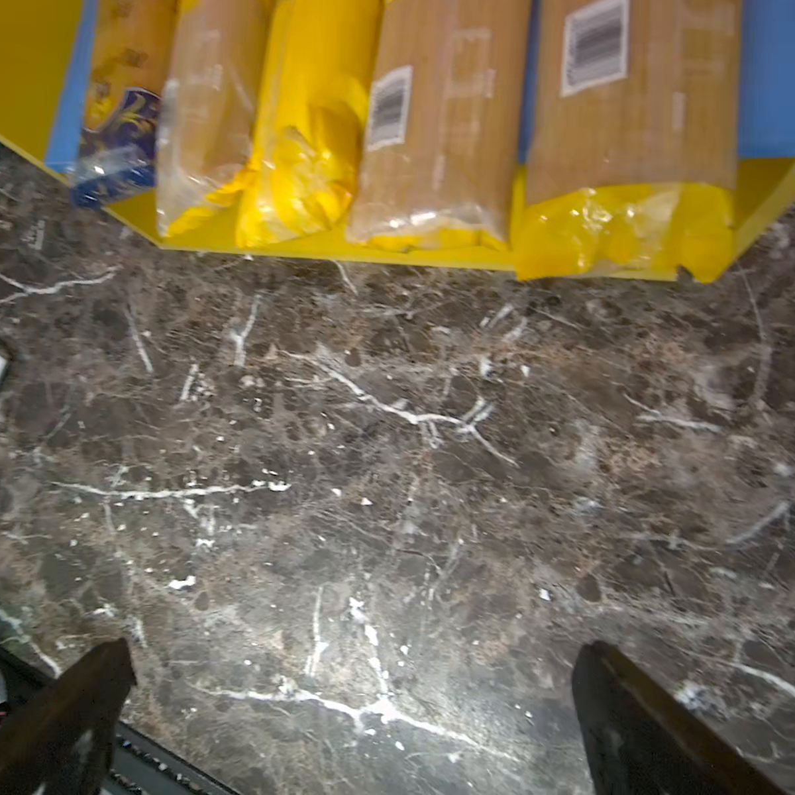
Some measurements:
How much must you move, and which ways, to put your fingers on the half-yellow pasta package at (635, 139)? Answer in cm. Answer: right by 11.5 centimeters, up by 9.8 centimeters, forward by 14.6 centimeters
